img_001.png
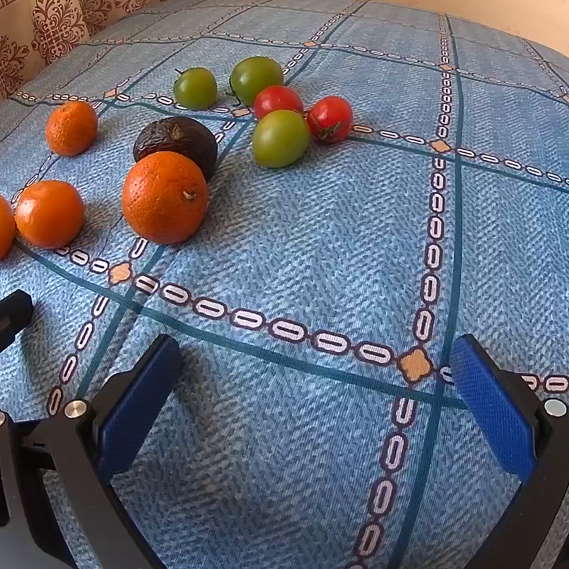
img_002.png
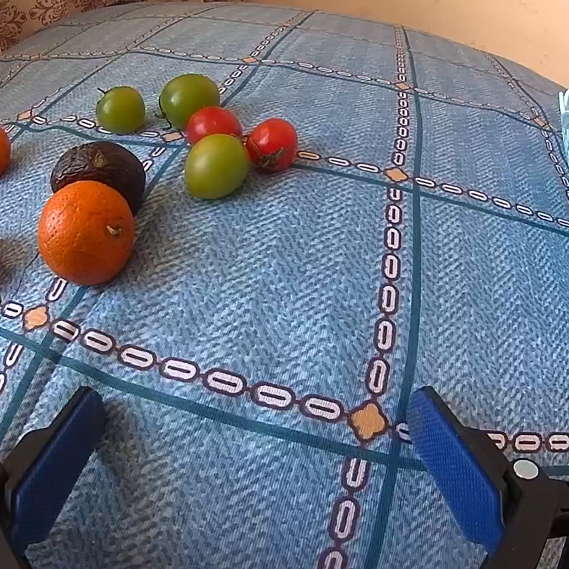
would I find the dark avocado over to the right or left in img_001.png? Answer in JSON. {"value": "left"}
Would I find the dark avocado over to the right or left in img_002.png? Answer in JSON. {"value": "left"}
